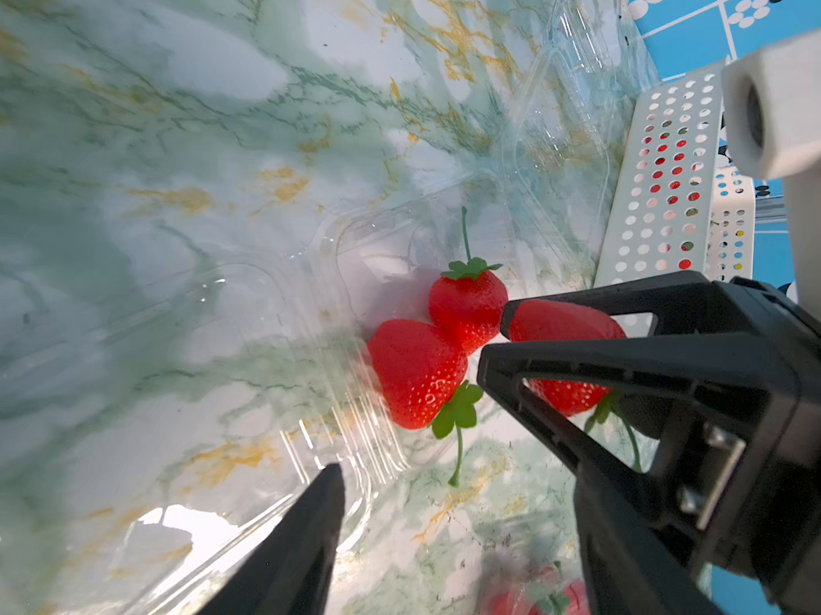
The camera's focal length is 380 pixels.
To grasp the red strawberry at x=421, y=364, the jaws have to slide left.
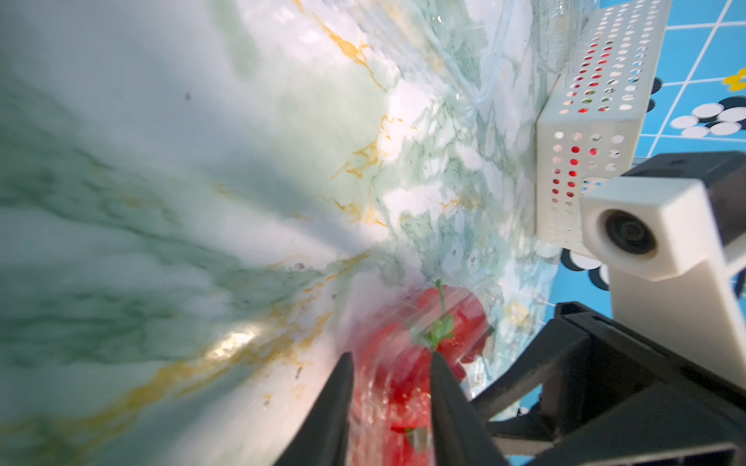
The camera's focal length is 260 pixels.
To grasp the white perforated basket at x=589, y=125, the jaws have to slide right.
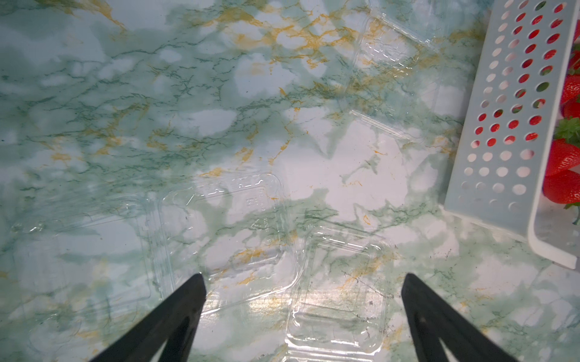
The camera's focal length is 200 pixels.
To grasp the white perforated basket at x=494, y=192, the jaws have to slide right.
